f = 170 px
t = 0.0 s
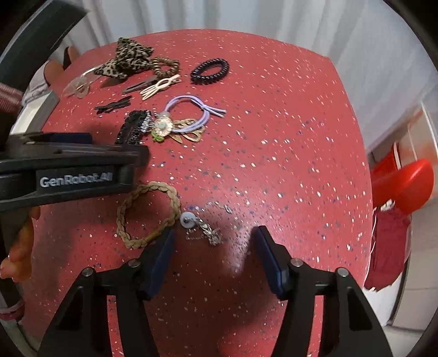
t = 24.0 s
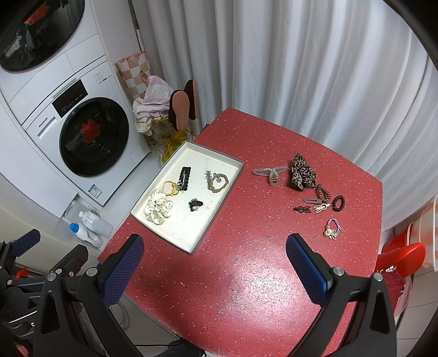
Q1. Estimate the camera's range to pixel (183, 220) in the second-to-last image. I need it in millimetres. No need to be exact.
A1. 126 millimeters

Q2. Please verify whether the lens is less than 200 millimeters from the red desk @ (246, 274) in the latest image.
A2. no

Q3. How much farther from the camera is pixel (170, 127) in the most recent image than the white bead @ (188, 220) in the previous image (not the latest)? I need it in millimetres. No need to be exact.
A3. 1110 millimeters

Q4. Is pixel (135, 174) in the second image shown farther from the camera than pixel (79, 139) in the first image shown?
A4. yes

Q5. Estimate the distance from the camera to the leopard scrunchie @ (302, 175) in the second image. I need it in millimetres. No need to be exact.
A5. 442 millimeters

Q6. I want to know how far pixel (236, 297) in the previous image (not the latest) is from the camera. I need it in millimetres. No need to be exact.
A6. 109 millimeters

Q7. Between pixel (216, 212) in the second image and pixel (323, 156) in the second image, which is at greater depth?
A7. pixel (323, 156) in the second image

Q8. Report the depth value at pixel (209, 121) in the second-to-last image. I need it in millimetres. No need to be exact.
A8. 160 millimeters

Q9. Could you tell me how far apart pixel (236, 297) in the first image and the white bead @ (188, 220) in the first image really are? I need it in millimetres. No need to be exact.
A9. 72 millimeters

